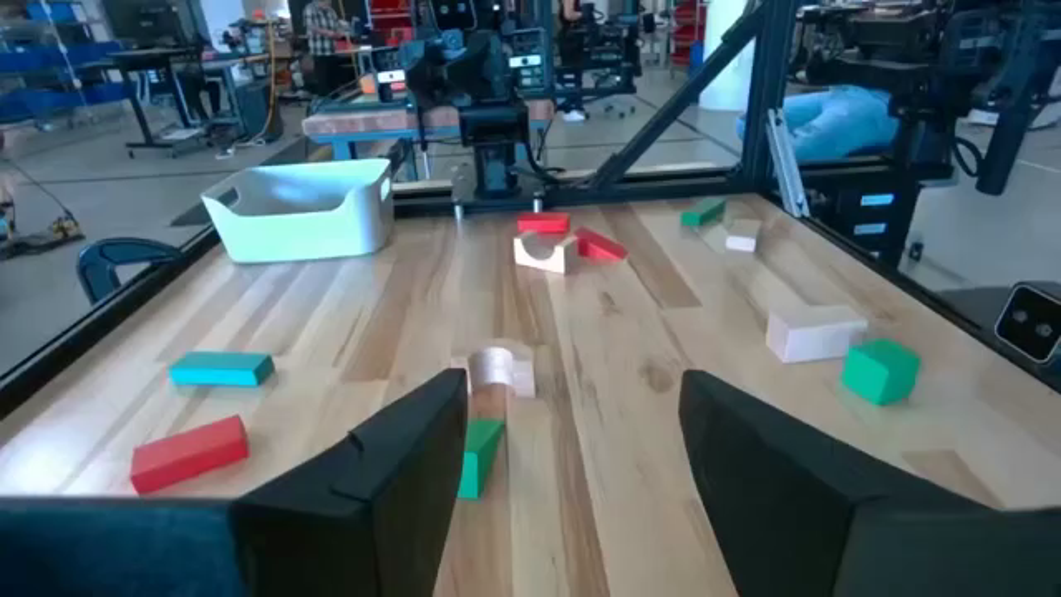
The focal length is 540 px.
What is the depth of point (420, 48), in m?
0.53
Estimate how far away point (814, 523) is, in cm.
6.6
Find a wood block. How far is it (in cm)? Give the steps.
Position in the image: (204, 367)
Opposite edges: (169, 368), (272, 368)
Size in pixels = 272 - 169 = 103 px
True size: about 7.9 cm
Depth = focal length * true size / size in pixels = 540 * 7.9 / 103 = 41.4 cm
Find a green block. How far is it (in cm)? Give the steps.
Position in the image: (882, 364)
Opposite edges: (867, 398), (894, 343)
Size in pixels = sqrt((894 - 867)^2 + (398 - 343)^2) = 61 px
True size: about 4.2 cm
Depth = focal length * true size / size in pixels = 540 * 4.2 / 61 = 37.2 cm
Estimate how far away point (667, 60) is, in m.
4.45
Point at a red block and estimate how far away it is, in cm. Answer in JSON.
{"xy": [174, 458], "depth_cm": 32.0}
